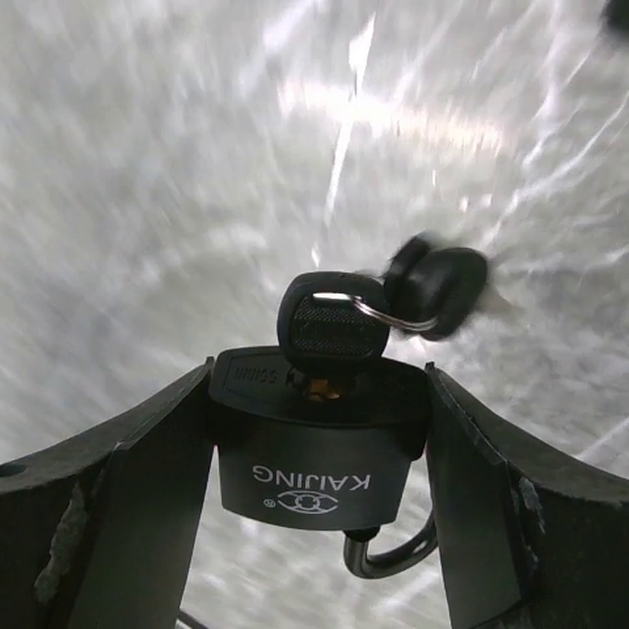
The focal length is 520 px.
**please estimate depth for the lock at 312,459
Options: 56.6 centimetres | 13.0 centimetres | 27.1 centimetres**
13.0 centimetres

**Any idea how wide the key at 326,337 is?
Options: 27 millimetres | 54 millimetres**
27 millimetres

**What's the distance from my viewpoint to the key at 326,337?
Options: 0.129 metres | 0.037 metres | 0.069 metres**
0.129 metres

